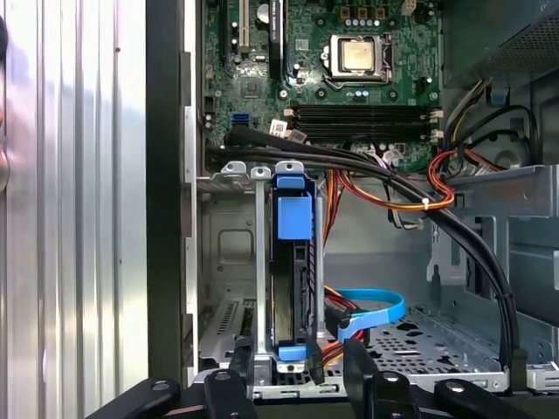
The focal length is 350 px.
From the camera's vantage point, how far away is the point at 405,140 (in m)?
0.35

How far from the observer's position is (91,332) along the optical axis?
1.188 ft

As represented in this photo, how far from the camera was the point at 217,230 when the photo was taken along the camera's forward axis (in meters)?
0.36

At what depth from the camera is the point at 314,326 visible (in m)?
0.21

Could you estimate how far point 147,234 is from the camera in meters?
0.19

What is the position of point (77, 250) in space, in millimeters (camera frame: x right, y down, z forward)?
(-214, 39, 362)

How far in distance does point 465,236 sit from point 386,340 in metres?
0.11

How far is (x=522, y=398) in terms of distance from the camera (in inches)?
8.08

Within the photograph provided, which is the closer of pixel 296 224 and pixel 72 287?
pixel 296 224

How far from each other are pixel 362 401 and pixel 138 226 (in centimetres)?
31.5

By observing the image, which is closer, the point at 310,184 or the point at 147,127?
the point at 147,127

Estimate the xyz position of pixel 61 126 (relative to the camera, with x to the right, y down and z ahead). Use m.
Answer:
(-0.231, -0.093, 0.362)

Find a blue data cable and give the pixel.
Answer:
(376, 312)

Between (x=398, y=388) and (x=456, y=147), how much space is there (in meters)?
0.31

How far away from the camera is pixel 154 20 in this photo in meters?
0.19

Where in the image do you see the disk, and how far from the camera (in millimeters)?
[293, 279], 217 millimeters

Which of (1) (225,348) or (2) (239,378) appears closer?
(2) (239,378)

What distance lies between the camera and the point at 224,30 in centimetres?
34.7

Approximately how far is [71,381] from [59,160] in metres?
0.23
